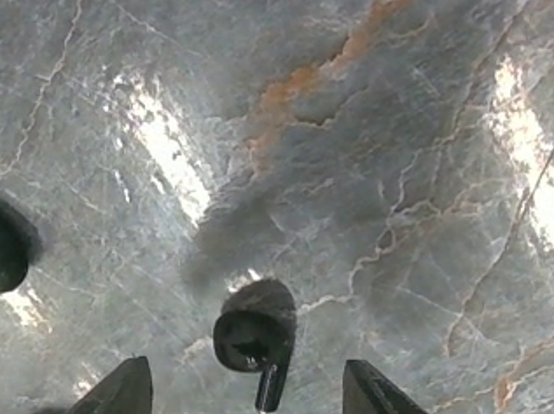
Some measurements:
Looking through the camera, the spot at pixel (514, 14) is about 5 in away.
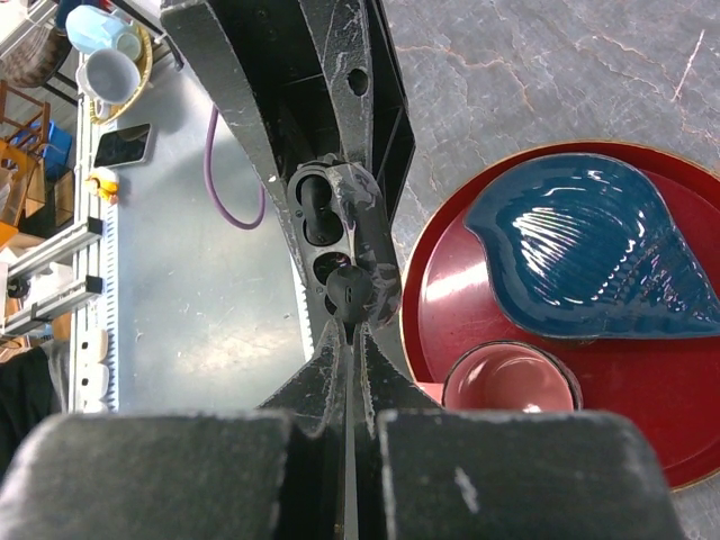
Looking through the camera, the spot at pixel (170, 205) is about 27 in away.
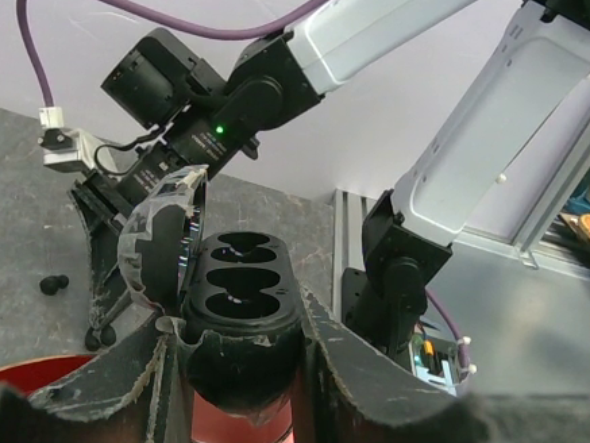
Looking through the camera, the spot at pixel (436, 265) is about 19 in away.
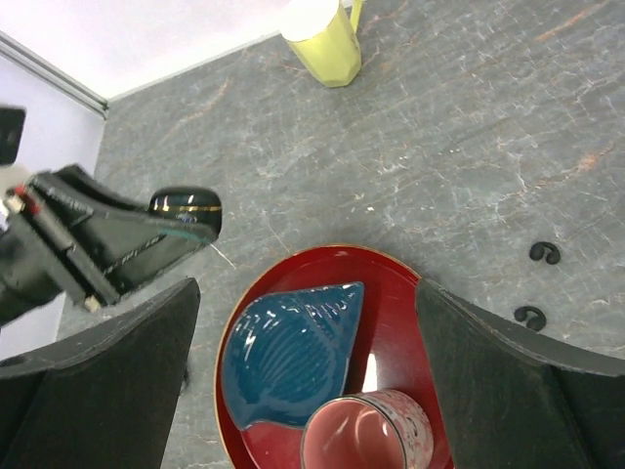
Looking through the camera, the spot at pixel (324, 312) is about 17 in away.
